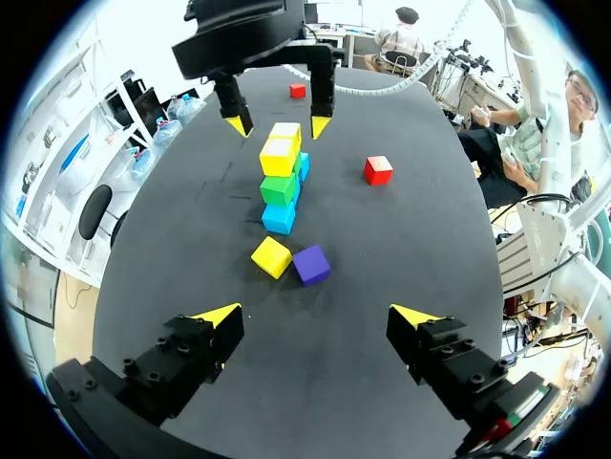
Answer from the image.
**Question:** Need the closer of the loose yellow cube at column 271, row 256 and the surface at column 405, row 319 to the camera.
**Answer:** The surface at column 405, row 319.

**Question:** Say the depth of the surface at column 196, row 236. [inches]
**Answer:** 9.7 in.

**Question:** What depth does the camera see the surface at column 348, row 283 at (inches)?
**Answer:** 8.6 in.

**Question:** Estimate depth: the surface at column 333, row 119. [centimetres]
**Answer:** 36.2 cm.

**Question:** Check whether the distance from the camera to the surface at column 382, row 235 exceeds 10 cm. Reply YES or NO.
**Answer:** YES.

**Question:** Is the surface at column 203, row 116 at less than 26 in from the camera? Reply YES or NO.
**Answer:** YES.

